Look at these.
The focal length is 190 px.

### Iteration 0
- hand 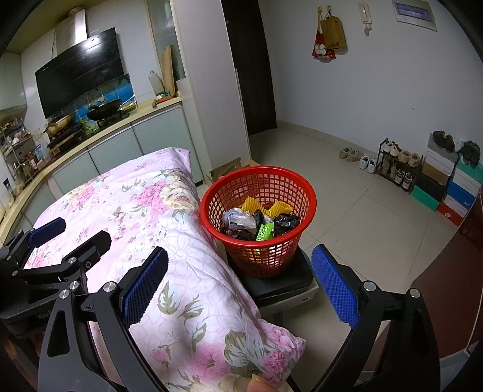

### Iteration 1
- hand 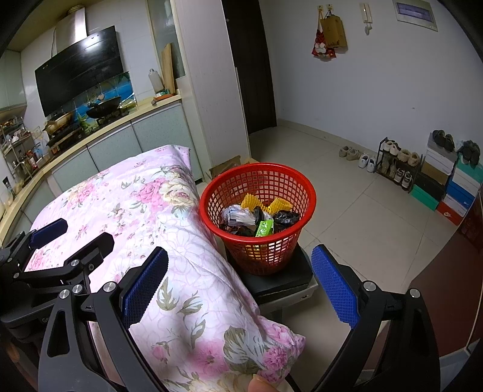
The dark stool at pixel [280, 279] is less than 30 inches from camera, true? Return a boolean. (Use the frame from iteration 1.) true
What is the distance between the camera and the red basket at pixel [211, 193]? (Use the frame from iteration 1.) 14.4 inches
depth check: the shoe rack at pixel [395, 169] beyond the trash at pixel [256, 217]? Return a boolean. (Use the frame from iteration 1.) true
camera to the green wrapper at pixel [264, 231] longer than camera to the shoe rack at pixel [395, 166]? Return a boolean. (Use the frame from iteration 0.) false
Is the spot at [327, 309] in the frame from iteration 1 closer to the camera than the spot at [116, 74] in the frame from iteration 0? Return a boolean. true
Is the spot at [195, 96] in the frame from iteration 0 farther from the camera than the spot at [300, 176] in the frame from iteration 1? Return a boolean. true
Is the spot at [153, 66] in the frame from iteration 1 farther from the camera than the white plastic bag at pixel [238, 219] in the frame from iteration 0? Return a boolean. true
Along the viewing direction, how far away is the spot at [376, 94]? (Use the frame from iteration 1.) 44.1 inches
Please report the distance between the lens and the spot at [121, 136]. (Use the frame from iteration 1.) 40.7 inches
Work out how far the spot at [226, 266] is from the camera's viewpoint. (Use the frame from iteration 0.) 9.8 inches
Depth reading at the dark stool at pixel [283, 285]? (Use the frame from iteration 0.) 14.9 inches
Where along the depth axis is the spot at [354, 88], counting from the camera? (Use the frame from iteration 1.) 50.4 inches
